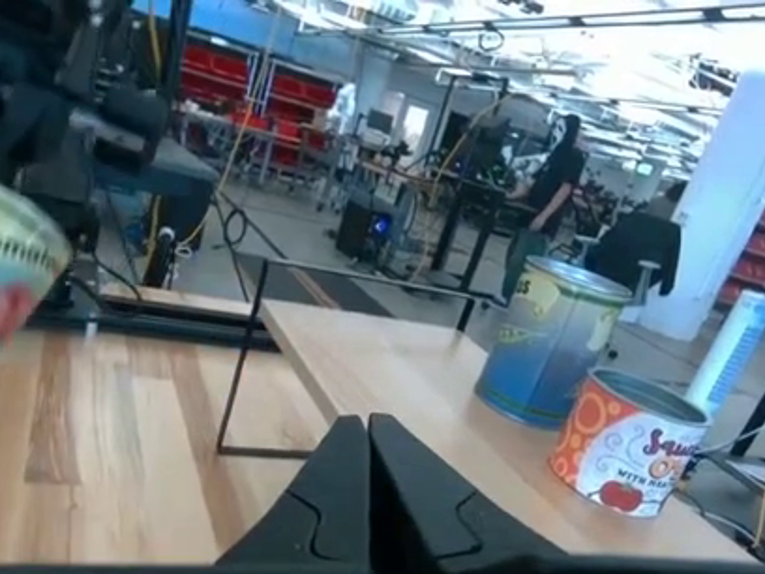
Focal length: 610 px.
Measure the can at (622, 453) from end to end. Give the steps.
Physical span ≈ 7.5 cm
Edge pixels: (598, 503), (657, 385)
Apparent span = √((657 - 598)² + (503 - 385)²) = 132 px
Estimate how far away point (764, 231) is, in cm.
417.4
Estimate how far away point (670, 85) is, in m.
4.42
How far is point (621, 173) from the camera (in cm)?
458.1
